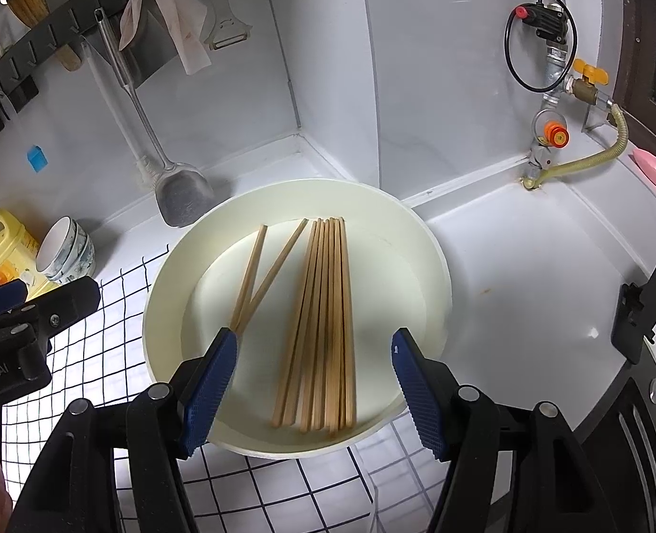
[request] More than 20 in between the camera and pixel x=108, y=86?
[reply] No
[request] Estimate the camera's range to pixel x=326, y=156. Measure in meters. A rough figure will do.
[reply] 0.43
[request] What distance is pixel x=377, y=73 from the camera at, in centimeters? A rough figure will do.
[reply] 21
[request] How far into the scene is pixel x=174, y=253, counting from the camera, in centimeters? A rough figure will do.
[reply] 29
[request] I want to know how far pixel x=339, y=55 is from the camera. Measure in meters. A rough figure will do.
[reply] 0.24
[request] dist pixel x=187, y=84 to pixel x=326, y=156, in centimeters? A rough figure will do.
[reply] 25
